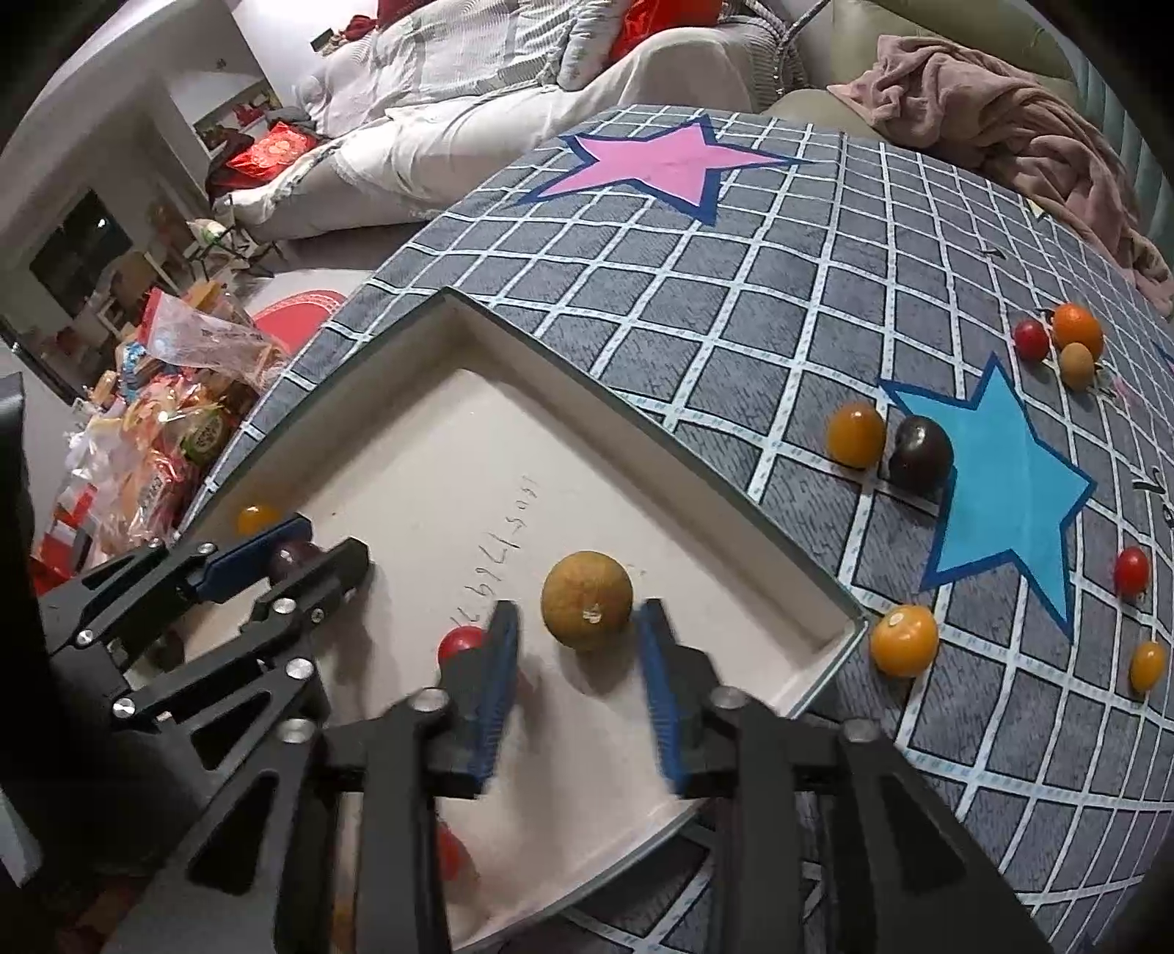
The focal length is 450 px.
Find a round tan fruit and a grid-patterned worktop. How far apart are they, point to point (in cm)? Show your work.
Round tan fruit: pixel (588, 600), depth ≈ 11.1 cm
Grid-patterned worktop: pixel (734, 294), depth ≈ 18.8 cm
Difference across the image ≈ 14.2 cm
Depth difference = 18.8 - 11.1 = 7.7 cm
Distance = √(difference across the image² + depth difference²) = √(14.2² + 7.7²) = 16.2 cm
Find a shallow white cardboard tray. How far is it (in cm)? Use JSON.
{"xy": [822, 588], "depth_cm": 9.6}
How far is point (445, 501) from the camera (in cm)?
16.7
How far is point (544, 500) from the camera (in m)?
0.157
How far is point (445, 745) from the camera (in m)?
0.067
